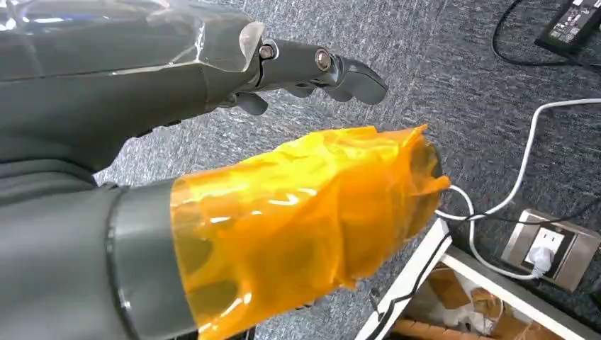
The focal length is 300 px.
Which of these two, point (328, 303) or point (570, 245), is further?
point (328, 303)

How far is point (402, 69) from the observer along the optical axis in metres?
0.655

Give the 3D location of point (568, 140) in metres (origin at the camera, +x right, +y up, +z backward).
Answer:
(0.477, 0.056, -0.543)

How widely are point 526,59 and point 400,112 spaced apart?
0.244m

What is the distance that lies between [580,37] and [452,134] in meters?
0.256

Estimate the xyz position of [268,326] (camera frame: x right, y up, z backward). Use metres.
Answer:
(-0.096, -0.404, -0.789)

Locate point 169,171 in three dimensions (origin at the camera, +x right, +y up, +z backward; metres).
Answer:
(-0.408, 0.000, -0.908)

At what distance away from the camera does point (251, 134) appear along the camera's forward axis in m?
0.808

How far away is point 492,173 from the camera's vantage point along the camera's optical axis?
0.589m

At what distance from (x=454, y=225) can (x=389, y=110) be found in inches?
10.92

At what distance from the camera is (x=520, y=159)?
570mm

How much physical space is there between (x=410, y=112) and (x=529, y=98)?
0.214 meters

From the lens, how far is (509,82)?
1.893 feet

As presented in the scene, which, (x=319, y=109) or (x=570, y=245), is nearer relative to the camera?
(x=570, y=245)

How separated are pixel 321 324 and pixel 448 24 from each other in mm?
737

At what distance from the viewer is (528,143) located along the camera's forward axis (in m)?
0.536

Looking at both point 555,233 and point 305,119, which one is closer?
point 555,233

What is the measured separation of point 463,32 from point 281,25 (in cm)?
42.1

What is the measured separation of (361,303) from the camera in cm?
70.3

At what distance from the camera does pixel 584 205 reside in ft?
1.758

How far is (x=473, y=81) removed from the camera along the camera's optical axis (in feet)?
1.971
